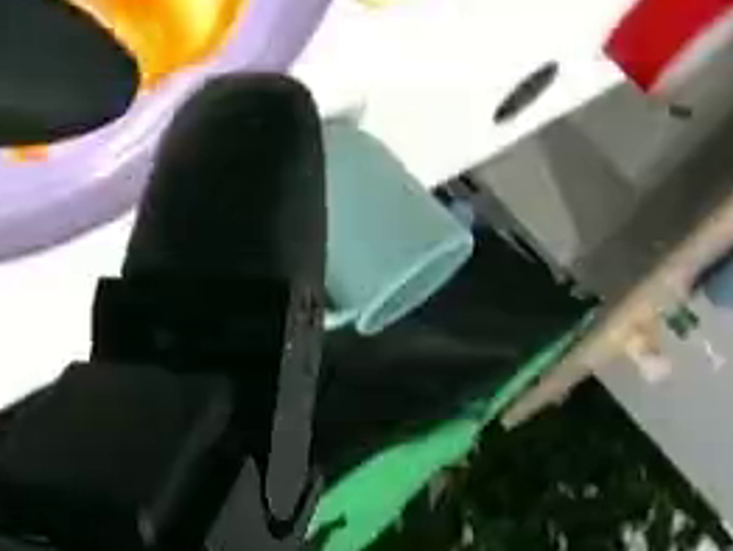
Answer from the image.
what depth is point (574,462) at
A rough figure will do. 4.0 metres
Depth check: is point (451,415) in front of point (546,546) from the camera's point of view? yes
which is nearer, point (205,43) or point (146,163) point (205,43)
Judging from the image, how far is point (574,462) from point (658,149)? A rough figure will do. 2.0 metres
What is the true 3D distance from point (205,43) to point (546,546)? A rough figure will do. 3.9 metres
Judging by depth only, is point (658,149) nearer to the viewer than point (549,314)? no
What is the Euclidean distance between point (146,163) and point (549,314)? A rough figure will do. 0.8 metres
